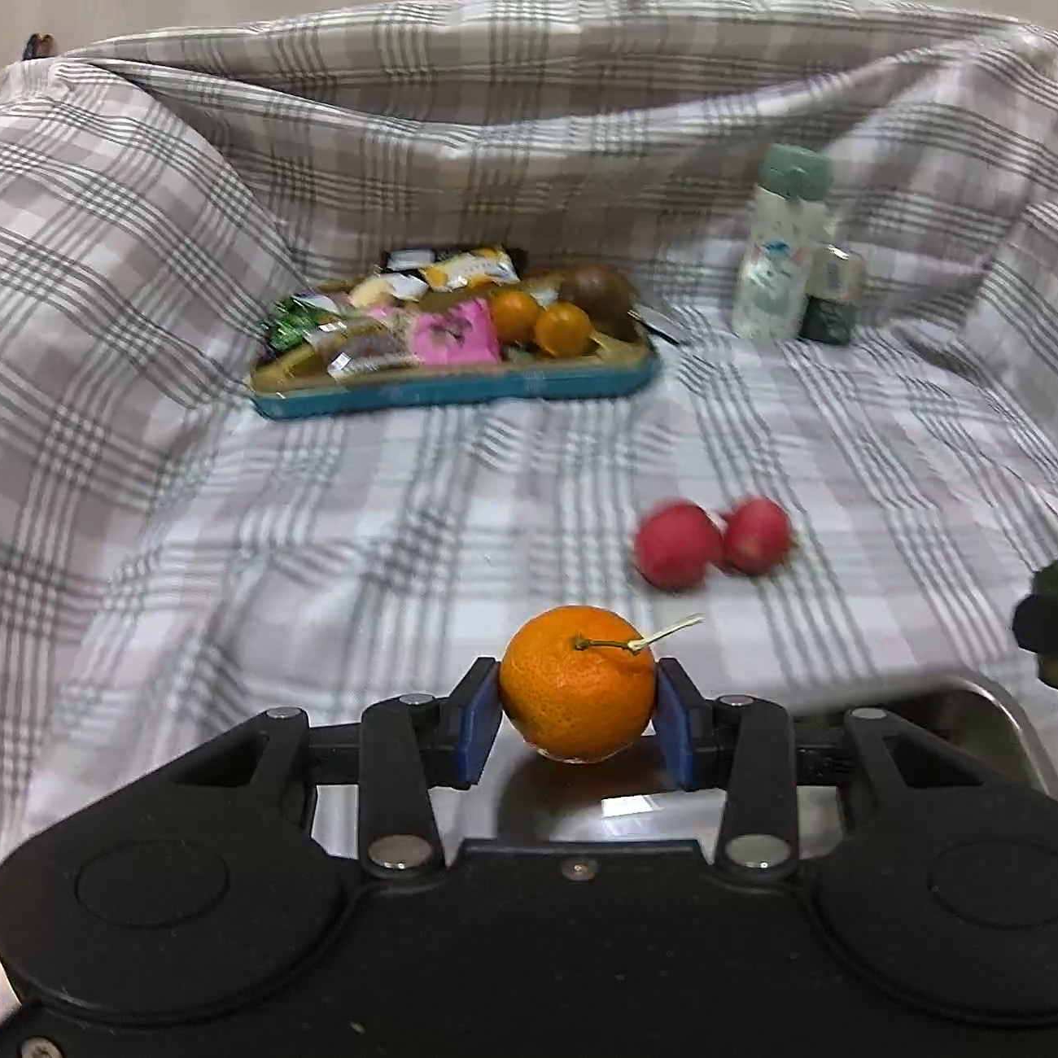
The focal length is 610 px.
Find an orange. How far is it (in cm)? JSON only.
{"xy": [578, 692], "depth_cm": 13.1}
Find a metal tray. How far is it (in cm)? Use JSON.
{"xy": [1007, 717], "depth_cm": 22.2}
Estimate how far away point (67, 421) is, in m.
0.271
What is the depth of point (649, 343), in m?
0.430
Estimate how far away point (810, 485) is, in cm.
35.8
